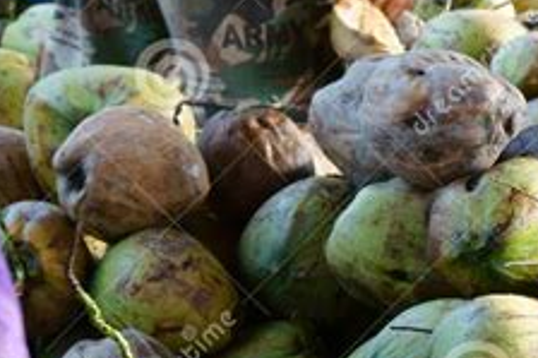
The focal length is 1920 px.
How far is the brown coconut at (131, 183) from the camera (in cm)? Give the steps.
Edge pixels: (54, 176), (208, 176)
True size ≈ 25.5 cm
Size in pixels = 208 - 54 = 154 px
Depth = focal length × true size / size in pixels = 1920 × 25.5 / 154 = 317.9 cm
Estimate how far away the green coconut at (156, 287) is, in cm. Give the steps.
Edge pixels: (101, 257), (238, 323)
True size ≈ 24.1 cm
Size in pixels = √((238 - 101)² + (323 - 257)²) = 152 px
Depth = focal length × true size / size in pixels = 1920 × 24.1 / 152 = 304.4 cm
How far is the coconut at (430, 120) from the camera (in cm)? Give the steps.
Edge pixels: (309, 109), (520, 125)
True size ≈ 33.1 cm
Size in pixels = √((520 - 309)² + (125 - 109)²) = 212 px
Depth = focal length × true size / size in pixels = 1920 × 33.1 / 212 = 299.8 cm
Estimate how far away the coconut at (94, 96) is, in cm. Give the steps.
Edge pixels: (26, 151), (180, 91)
True size ≈ 30.2 cm
Size in pixels = √((180 - 26)² + (151 - 91)²) = 165 px
Depth = focal length × true size / size in pixels = 1920 × 30.2 / 165 = 351.4 cm
